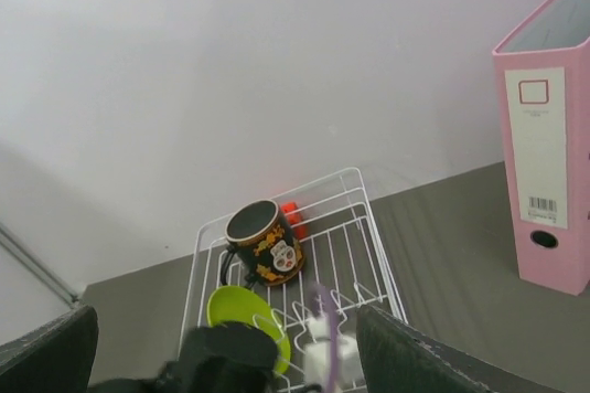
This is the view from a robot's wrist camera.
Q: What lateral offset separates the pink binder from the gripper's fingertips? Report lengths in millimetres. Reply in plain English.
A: Close to 264 mm to the right.
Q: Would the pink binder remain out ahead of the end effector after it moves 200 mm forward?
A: Yep.
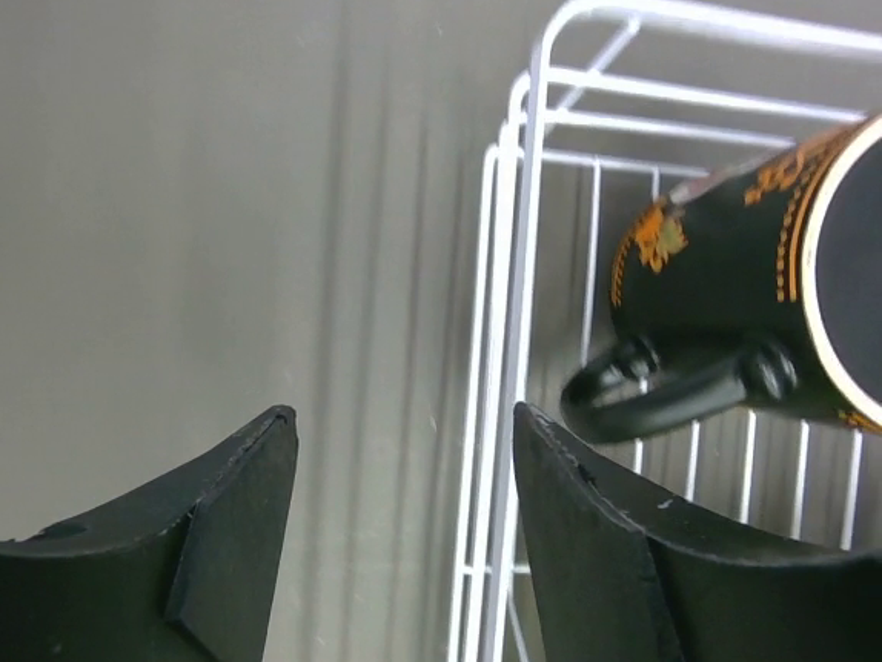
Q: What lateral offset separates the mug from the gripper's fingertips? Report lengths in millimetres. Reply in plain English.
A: Close to 110 mm to the right.
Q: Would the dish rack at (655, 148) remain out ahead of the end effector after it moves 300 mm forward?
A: Nope.
